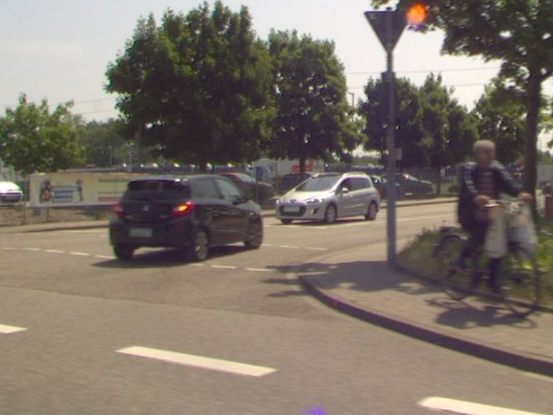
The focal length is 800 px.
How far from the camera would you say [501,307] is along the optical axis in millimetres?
8116

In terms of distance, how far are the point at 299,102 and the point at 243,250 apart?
2336 centimetres

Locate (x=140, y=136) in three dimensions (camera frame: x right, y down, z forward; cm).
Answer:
(-538, -276, 3284)

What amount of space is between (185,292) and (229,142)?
22.3 meters

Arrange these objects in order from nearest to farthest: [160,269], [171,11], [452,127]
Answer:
1. [160,269]
2. [171,11]
3. [452,127]

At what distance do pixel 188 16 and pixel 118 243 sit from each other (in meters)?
21.4

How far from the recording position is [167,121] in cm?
3651

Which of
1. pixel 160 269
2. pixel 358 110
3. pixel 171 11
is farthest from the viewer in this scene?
pixel 358 110

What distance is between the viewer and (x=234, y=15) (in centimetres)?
3368

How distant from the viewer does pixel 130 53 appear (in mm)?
32623

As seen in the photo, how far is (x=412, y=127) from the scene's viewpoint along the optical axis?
47.8m

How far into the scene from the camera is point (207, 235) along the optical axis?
1424cm

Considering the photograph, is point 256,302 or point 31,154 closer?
point 256,302

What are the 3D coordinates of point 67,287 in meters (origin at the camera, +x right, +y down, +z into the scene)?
(-2.73, 1.02, 11.03)

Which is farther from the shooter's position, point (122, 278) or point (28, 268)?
point (28, 268)

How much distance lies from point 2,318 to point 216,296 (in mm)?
2479

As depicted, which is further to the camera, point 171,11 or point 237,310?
point 171,11

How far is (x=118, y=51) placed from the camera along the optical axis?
1292 inches

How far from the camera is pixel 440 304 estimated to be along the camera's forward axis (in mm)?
8458

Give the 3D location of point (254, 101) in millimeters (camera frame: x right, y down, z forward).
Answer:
(-902, -4322, 34141)

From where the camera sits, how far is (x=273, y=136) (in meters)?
38.3

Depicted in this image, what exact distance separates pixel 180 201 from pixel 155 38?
20769 millimetres

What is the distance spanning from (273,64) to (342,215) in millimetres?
16440
